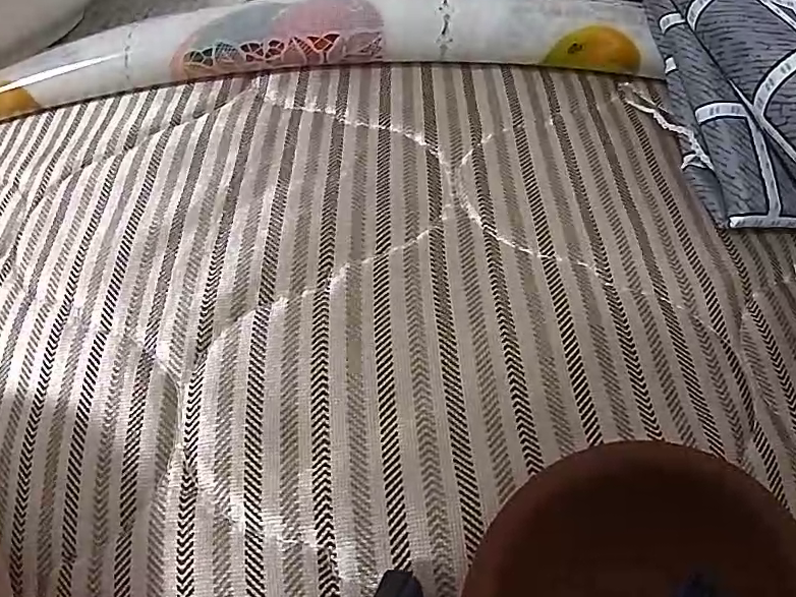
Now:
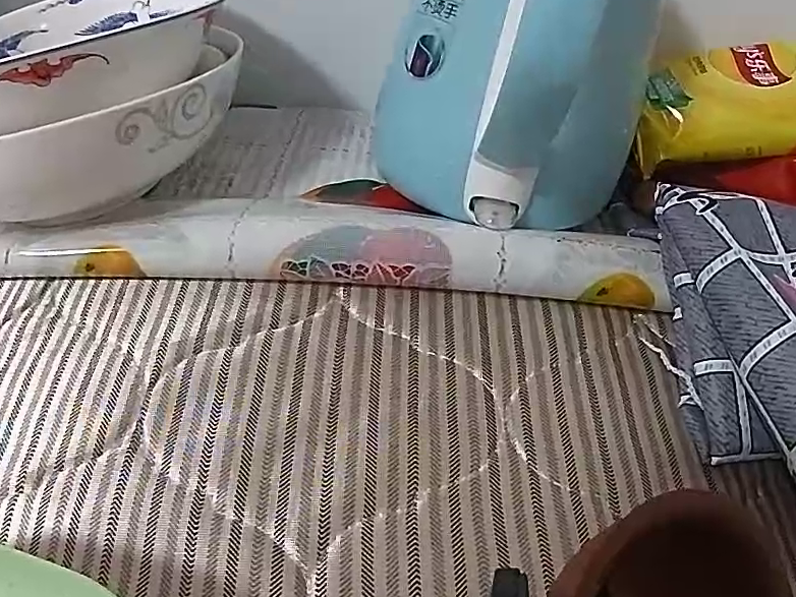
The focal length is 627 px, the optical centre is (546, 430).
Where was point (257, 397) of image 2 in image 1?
[144, 194]
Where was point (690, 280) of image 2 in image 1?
[680, 19]
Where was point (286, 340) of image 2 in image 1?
[186, 133]
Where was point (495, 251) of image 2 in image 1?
[436, 7]
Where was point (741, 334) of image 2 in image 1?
[751, 62]
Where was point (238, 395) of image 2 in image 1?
[124, 196]
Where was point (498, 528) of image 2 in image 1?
[441, 303]
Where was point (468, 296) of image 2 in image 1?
[410, 68]
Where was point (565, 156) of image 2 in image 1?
out of view
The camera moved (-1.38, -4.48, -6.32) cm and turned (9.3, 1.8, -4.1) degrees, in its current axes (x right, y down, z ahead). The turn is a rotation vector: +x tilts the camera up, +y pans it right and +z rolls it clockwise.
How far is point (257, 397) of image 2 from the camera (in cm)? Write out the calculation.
Match in image 1: (144, 194)
Lens distortion: too large to triangulate
Estimated depth ≈ 22.9 cm
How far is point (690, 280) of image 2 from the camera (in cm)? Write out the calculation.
Match in image 1: (680, 19)
Lens distortion: too large to triangulate
Estimated depth ≈ 27.4 cm
